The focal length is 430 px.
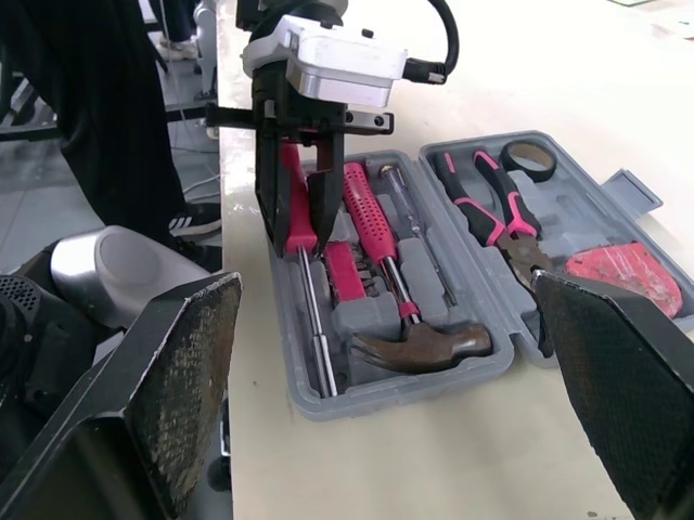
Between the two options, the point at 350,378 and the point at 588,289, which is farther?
the point at 350,378

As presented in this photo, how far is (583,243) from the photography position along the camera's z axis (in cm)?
28.4

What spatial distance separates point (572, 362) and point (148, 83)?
102.2 centimetres

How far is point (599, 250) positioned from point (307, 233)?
0.618 feet

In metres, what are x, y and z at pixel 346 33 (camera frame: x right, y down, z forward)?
(0.000, -0.097, 0.180)

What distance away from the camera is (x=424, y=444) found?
8.35 inches

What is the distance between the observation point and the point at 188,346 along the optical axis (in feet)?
0.235

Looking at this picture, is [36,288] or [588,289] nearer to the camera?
[588,289]

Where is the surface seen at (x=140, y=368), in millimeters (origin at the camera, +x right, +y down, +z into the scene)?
(-30, 16, 60)

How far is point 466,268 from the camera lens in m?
0.267

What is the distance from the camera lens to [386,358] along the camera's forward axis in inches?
9.13

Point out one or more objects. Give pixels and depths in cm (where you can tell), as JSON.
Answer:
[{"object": "clear-handled screwdriver", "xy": [407, 212]}, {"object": "red tape measure", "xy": [624, 270], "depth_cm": 26.2}, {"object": "hammer", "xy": [374, 221], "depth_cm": 29.2}, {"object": "black tape roll", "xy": [526, 159], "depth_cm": 34.7}, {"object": "pink-handled pliers", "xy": [518, 213], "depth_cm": 29.6}]

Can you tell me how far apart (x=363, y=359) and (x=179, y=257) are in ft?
0.949

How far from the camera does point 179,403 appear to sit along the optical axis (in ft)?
0.221

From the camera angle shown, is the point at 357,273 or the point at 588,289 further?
the point at 357,273

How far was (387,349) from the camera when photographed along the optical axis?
0.233 meters

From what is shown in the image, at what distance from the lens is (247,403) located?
22.5 cm

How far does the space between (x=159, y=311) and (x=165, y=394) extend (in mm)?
15
